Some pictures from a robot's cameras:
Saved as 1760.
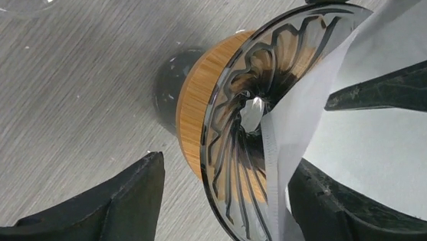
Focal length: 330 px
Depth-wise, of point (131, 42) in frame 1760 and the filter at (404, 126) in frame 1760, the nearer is the filter at (404, 126) in frame 1760.
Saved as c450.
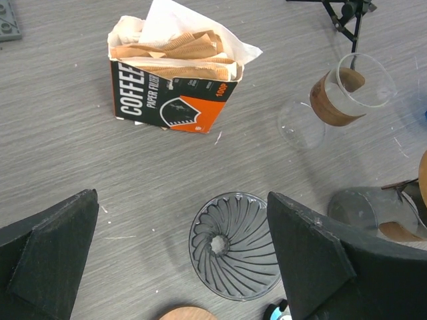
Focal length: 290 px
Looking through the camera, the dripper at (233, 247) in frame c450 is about 36.1 cm away.
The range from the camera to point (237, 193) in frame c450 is 31.8 cm.
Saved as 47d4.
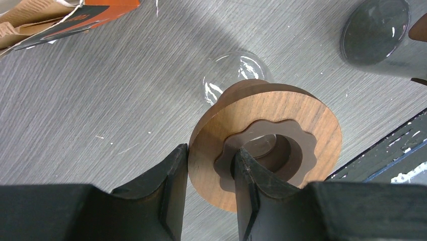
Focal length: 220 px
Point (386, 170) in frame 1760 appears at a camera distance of 12.8 cm.
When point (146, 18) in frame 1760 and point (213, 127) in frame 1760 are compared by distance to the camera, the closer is point (213, 127) in frame 1760.
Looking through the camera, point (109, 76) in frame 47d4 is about 25.4 cm away.
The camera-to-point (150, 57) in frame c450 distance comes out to 28.3 cm.
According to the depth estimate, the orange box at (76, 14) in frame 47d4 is 11.4 cm from the camera.
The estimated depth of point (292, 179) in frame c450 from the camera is 43.7 cm.
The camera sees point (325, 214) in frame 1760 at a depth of 8.9 cm.
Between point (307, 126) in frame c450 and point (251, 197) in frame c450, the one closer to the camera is point (251, 197) in frame c450.
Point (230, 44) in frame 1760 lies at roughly 17.2 cm from the camera.
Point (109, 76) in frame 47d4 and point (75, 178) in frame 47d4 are 18.0 cm apart.
